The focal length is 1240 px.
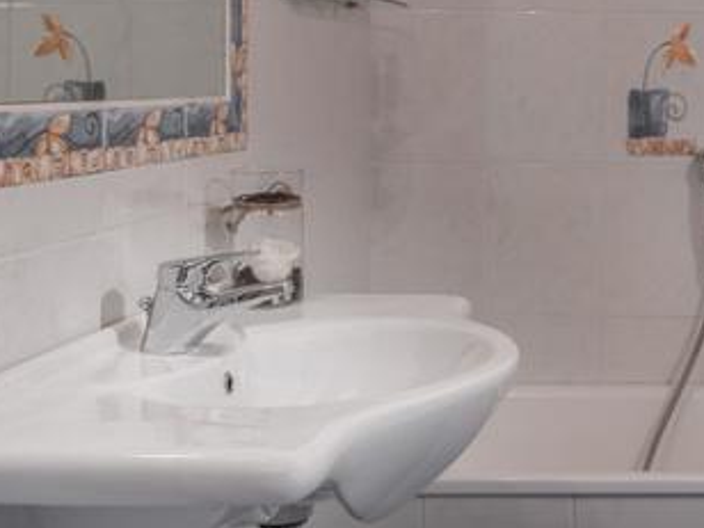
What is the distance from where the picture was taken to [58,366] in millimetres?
1496

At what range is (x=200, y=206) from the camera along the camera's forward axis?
6.66ft

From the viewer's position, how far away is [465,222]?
10.1 feet

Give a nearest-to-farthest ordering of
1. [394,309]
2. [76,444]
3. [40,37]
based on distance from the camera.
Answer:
[76,444] → [40,37] → [394,309]

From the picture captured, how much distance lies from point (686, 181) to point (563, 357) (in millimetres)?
539

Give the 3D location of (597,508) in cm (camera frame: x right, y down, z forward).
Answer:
(46, 46, 230)

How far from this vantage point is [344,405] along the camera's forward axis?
47.9 inches

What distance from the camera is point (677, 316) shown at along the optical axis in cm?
302

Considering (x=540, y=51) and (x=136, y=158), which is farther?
(x=540, y=51)

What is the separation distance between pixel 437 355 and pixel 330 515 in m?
0.77

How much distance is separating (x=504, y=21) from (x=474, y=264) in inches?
23.9

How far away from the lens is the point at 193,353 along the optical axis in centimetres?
168

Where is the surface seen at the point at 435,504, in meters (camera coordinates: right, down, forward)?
(0.16, 0.45, 2.37)

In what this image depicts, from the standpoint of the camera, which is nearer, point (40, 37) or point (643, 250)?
point (40, 37)

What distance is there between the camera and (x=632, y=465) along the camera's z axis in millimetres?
2967

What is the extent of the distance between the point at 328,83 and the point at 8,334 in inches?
53.9

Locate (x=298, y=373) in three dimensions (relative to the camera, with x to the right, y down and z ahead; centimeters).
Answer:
(-7, 15, 178)

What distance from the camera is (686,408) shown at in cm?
298

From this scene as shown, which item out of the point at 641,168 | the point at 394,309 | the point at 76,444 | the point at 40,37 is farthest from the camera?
the point at 641,168

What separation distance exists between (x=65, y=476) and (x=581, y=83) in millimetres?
2100

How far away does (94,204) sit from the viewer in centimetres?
168

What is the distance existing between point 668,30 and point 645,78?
0.13 meters

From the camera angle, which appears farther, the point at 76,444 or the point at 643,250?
the point at 643,250
